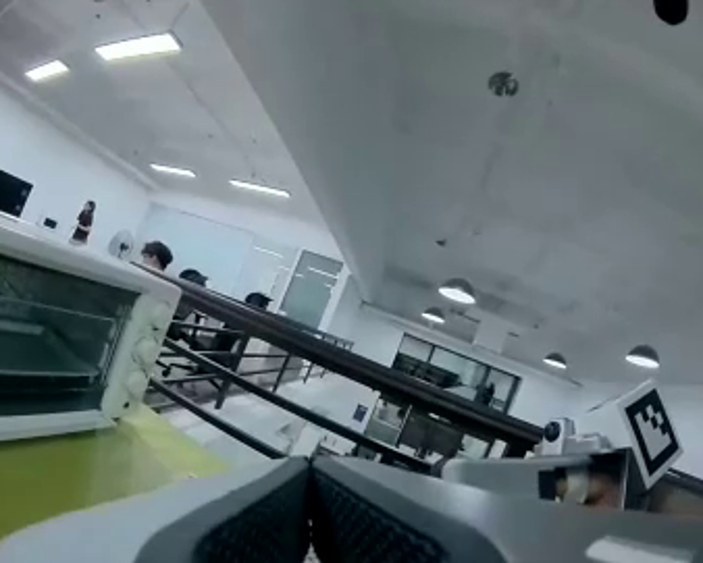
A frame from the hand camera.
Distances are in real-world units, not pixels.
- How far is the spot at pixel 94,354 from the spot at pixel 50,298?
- Roughly 12.8 cm in a straight line.
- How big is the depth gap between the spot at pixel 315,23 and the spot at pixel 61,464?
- Roughly 124.9 cm farther from the camera.
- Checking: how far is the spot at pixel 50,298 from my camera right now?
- The depth is 31.9 cm.
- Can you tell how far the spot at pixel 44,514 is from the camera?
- The depth is 18.3 cm.
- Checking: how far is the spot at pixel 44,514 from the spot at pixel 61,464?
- 9.9 cm
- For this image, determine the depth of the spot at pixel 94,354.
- Close to 40.1 cm.
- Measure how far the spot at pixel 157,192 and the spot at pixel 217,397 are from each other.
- That's roughly 516.2 cm.
